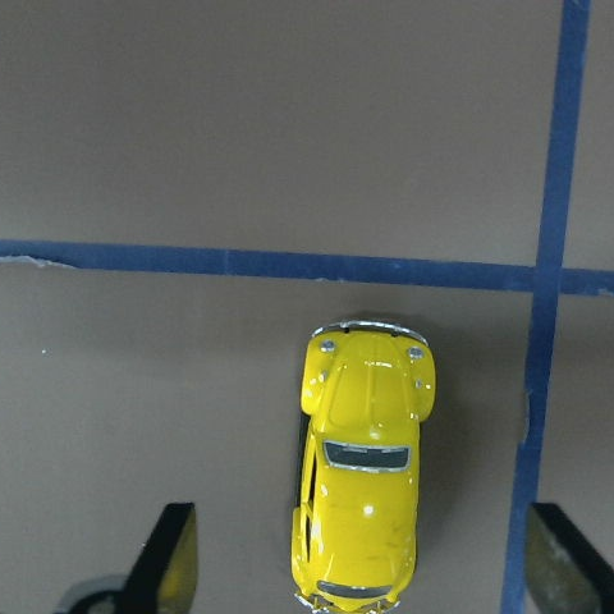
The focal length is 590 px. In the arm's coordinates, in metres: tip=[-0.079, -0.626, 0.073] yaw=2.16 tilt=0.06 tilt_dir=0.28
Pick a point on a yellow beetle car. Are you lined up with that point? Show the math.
Yellow beetle car: at (369, 376)
Where the gripper would land: (350, 461)
Gap right in the image ≈ 0.007 m
Gap up in the image ≈ 0.027 m
Image right, in the arm's axes = (cos(yaw), sin(yaw)) = (cos(2.16), sin(2.16)) = (-0.556, 0.831)
Image up, in the arm's axes = (-sin(yaw), cos(yaw)) = (-0.831, -0.556)
Move = gap right × image right + gap up × image up = 0.007 × (-0.556, 0.831) + 0.027 × (-0.831, -0.556) = (-0.026, -0.009) m
New position = tip + move = (-0.079, -0.626) + (-0.026, -0.009) = (-0.105, -0.635) m
Length of the move = √((-0.026)² + (-0.009)²) = 0.028 m
Lined up (within 0.02 m)? 0.028 ≥ 0.02, so no
